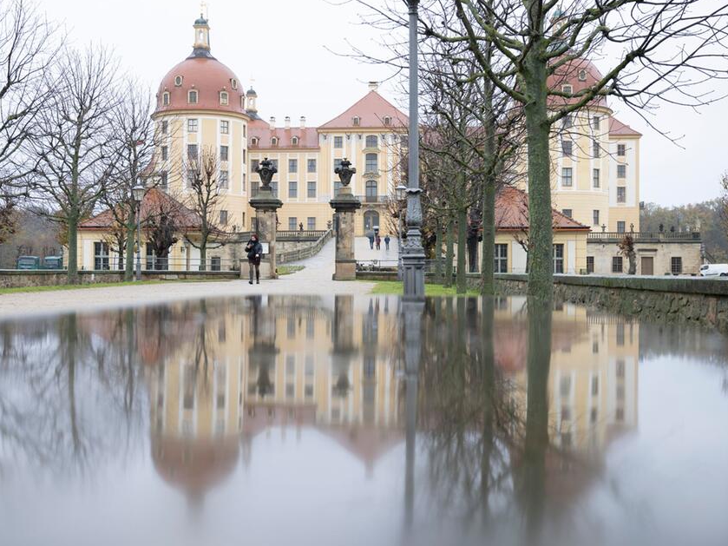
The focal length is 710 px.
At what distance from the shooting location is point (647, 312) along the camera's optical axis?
10150 millimetres

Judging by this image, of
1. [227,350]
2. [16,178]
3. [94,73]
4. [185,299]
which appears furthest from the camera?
[94,73]

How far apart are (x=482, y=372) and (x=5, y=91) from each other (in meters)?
27.9

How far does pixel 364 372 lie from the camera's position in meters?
4.55

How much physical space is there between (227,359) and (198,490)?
3074 millimetres

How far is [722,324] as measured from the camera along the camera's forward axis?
7.80 m

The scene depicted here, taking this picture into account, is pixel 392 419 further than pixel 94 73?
No

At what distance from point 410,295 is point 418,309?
174 cm

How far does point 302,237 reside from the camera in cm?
7361

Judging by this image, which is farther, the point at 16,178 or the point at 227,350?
the point at 16,178

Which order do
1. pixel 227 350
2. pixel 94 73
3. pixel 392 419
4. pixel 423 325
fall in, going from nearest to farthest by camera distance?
pixel 392 419
pixel 227 350
pixel 423 325
pixel 94 73

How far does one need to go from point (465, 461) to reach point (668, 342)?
4709 mm

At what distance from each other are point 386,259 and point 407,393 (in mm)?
48418

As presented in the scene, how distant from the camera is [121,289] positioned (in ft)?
74.4

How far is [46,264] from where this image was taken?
72776 millimetres

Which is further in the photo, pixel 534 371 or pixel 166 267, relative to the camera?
pixel 166 267

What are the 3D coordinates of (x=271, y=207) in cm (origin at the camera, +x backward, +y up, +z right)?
(-3514, 326, -459)

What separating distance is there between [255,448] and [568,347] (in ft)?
12.2

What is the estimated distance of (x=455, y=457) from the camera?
2486 millimetres

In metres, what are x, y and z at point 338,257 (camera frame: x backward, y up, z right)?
(-34.93, 0.77, -1.23)

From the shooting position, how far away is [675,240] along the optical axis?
7044 cm

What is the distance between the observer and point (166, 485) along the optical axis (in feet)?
7.23

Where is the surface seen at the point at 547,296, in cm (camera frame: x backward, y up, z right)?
(-1355, -45, 354)
